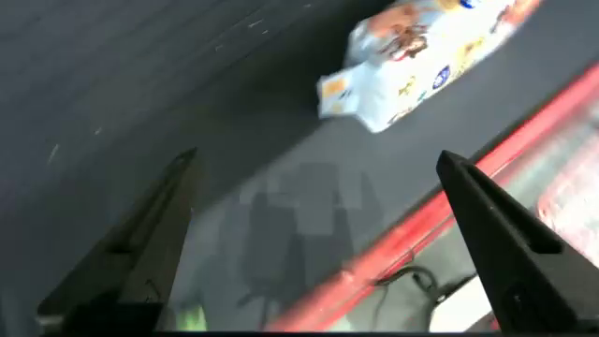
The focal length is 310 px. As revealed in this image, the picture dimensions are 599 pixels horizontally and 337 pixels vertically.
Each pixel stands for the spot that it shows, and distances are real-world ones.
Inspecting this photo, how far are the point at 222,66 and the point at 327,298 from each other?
319 mm

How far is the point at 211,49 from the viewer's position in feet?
1.28

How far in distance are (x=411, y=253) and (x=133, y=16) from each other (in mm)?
378

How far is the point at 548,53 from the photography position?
345 millimetres

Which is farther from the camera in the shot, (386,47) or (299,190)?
(299,190)

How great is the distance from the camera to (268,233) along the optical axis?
1.089 feet

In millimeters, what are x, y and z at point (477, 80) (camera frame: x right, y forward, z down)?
(206, 347, -105)

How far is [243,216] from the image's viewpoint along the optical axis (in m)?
0.34

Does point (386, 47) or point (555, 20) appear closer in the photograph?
point (386, 47)

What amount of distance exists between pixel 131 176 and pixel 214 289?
7.29 inches

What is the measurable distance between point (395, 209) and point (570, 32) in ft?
0.97

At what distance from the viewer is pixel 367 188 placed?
0.33m

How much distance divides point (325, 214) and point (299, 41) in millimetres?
246

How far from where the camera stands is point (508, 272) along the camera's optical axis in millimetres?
85

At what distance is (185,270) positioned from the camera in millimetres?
333

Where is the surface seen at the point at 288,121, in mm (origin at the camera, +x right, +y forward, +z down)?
(-10, 380, -64)

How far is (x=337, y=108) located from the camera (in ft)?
1.09

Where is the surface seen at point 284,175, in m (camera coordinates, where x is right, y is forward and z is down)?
(-0.015, 0.354, 0.003)

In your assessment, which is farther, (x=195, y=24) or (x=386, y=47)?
(x=195, y=24)

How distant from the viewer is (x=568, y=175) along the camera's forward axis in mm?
343

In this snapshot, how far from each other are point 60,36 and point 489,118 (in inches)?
17.39
